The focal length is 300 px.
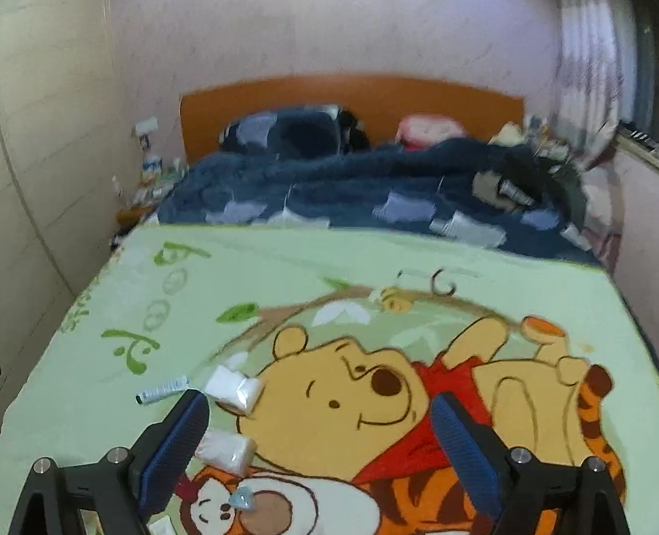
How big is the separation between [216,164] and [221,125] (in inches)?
11.85

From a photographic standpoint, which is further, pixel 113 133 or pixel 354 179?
pixel 113 133

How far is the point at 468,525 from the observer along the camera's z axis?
26.0cm

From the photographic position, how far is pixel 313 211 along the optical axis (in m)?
0.93

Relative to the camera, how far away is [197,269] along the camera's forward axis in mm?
721

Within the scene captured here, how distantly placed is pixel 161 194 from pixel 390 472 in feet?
5.31

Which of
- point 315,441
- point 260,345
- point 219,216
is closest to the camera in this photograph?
point 315,441

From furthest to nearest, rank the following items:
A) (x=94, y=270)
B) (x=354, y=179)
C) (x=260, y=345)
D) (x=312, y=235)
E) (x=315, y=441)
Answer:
(x=94, y=270), (x=354, y=179), (x=312, y=235), (x=260, y=345), (x=315, y=441)

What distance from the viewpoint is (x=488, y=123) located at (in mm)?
1310

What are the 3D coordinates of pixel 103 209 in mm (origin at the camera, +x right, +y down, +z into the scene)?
(-1201, -359, 1273)

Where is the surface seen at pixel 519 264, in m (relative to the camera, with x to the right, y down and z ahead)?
(0.516, -0.023, 0.703)

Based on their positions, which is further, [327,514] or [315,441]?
[315,441]

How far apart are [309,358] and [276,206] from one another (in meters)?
0.62

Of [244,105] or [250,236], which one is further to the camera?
[244,105]

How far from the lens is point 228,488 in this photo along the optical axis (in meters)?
0.33

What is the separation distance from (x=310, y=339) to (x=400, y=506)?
32.5 centimetres

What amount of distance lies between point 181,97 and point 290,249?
1.32 m

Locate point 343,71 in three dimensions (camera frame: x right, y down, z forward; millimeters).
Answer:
(81, -992, 1286)

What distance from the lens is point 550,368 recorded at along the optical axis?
45.5cm

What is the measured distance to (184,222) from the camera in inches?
36.82

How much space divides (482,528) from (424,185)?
1.06 meters

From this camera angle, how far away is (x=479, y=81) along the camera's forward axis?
1.23 metres

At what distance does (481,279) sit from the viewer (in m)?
0.65
